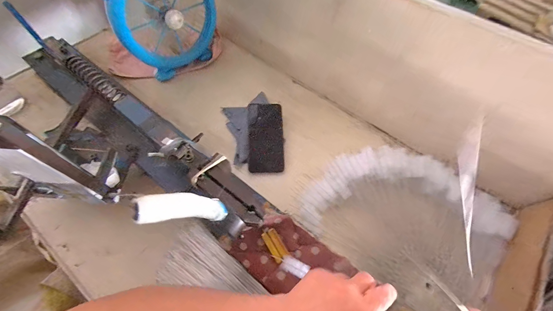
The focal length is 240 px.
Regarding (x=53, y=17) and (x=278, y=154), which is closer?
(x=278, y=154)

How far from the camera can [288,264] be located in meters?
0.362

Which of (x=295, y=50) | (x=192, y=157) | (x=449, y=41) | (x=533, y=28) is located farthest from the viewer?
(x=533, y=28)

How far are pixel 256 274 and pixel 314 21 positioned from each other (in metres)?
0.514

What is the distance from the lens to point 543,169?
423 millimetres

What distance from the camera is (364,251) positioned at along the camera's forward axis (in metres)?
0.439

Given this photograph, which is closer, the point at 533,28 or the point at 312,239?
the point at 312,239

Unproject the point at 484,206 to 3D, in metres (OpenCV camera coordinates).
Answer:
(0.385, 0.094, 0.453)

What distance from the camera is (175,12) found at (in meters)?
0.511

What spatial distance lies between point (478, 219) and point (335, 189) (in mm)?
266

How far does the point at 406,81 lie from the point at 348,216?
0.284 m

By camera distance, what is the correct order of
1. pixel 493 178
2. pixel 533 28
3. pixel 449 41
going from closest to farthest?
pixel 449 41 → pixel 493 178 → pixel 533 28

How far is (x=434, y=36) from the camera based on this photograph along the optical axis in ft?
1.279

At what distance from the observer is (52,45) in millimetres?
488

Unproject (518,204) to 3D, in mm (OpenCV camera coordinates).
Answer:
(472, 95, 477)

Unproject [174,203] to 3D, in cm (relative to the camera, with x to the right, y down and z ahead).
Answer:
(-10.3, 4.8, 24.7)

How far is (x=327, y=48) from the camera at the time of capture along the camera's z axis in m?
0.534

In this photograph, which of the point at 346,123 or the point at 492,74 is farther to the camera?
the point at 346,123

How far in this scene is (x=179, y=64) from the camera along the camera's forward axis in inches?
24.78

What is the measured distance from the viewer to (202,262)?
40.5cm

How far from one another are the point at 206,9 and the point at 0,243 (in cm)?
63.9

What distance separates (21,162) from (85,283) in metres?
0.251

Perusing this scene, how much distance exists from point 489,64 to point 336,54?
0.848 feet
